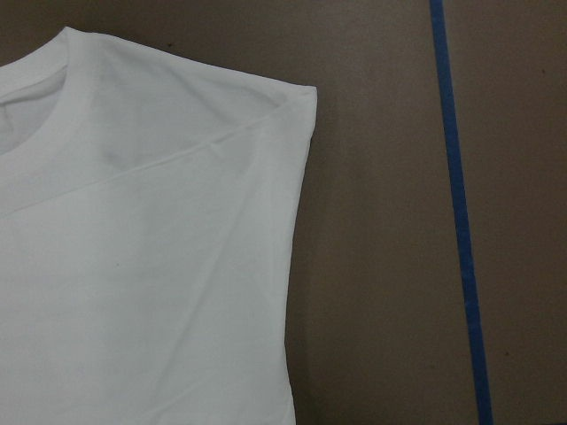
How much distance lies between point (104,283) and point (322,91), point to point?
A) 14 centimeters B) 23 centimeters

B

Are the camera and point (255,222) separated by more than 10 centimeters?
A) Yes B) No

A

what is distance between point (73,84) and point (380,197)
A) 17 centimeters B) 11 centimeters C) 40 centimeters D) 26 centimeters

D

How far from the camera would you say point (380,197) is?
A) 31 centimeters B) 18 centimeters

A

